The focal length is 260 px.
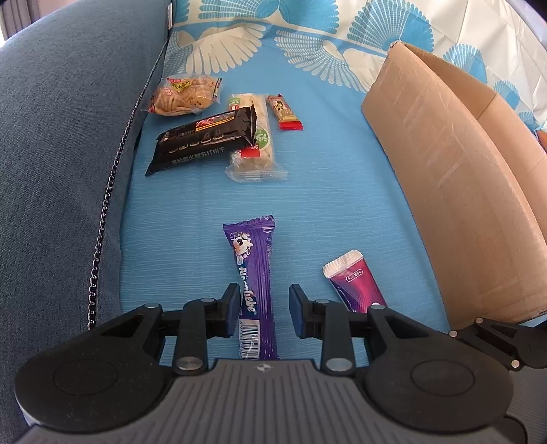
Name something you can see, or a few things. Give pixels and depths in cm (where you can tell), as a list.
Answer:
- cracker bag (185, 96): 25.2 cm
- black biscuit pack (201, 142): 21.7 cm
- clear wrapped snack (259, 151)
- blue sofa cushion (62, 153): 10.6 cm
- purple Alpenliebe bar (254, 273): 15.6 cm
- cardboard box (455, 191): 18.9 cm

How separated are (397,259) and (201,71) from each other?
0.351 meters

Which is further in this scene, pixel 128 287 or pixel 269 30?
pixel 269 30

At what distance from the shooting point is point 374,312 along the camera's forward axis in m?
0.087

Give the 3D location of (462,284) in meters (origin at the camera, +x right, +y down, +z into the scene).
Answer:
(0.187, 0.054, 0.184)

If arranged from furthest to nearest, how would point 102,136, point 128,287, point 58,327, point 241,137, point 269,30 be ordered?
point 269,30
point 241,137
point 128,287
point 102,136
point 58,327

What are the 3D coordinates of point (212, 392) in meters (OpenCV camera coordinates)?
(-0.013, 0.039, 0.050)

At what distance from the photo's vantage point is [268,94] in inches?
12.42

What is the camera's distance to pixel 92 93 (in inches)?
5.22

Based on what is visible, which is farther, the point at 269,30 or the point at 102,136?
the point at 269,30

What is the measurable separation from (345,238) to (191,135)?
17.3cm

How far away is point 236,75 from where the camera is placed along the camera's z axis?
32.7 cm

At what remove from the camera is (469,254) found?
17.6cm

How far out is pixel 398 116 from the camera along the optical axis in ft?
0.845

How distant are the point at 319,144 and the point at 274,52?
23.0cm

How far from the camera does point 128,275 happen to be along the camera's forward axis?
0.185m

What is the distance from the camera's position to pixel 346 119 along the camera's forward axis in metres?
0.317

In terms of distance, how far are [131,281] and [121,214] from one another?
6.4cm
